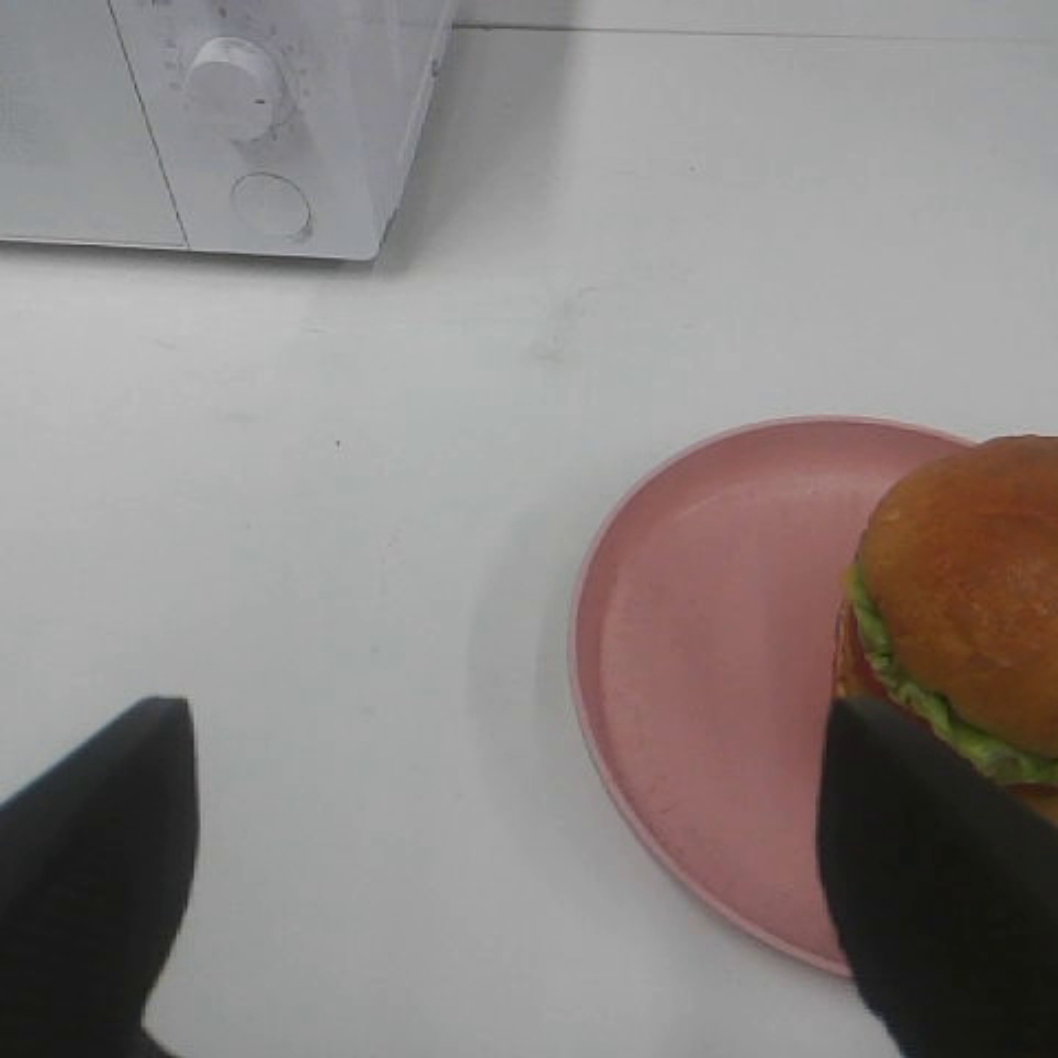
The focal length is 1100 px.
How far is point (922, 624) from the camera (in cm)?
30.3
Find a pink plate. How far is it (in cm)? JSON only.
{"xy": [710, 583], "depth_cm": 40.2}
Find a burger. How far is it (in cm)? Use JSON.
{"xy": [1032, 574], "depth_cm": 28.6}
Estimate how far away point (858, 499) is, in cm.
42.4
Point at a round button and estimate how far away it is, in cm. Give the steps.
Location: (270, 203)
Endpoints: (233, 197), (309, 212)
Span in the image = sqrt((309 - 233)^2 + (212 - 197)^2) = 77 px
True span: about 3.5 cm
Distance = focal length * true span / span in the image = 1100 * 3.5 / 77 = 50.0 cm
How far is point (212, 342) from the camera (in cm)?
51.3
